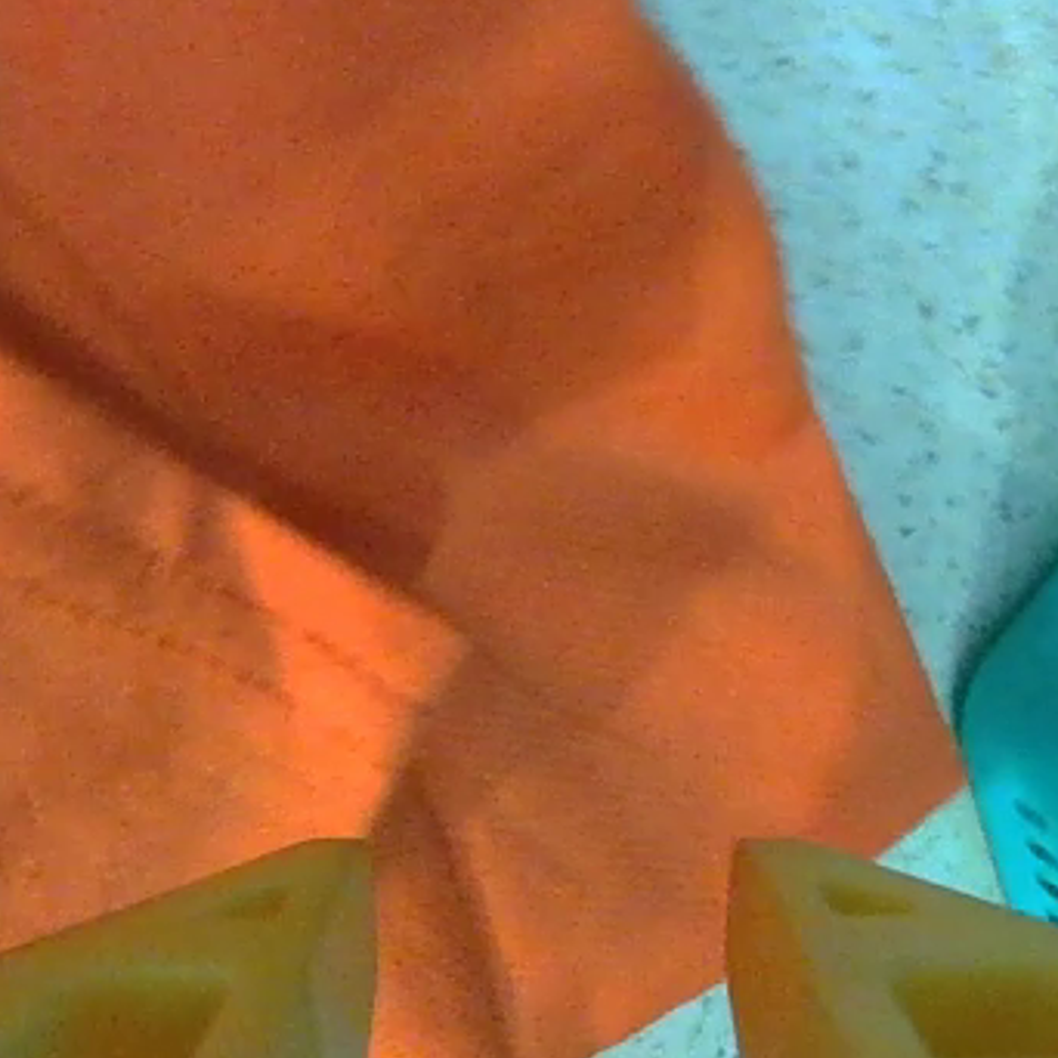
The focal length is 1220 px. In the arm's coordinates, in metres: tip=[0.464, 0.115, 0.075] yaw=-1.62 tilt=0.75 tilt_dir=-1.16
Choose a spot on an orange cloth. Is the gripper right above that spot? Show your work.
Orange cloth: at (162, 317)
Where the gripper would land: (293, 745)
Gap right in the picture ≈ -0.007 m
Gap up in the picture ≈ 0.045 m
Picture right, in the arm's axes = (cos(yaw), sin(yaw)) = (cos(-1.62), sin(-1.62)) = (-0.049, -0.999)
Picture up, in the arm's axes = (-sin(yaw), cos(yaw)) = (0.999, -0.049)
Move = gap right × picture right + gap up × picture up = -0.007 × (-0.049, -0.999) + 0.045 × (0.999, -0.049) = (0.045, 0.005) m
New position = tip + move = (0.464, 0.115) + (0.045, 0.005) = (0.509, 0.120) m
Length of the move = √(0.045² + 0.005²) = 0.045 m
Lined up (within 0.02 m)? 0.045 ≥ 0.02, so no
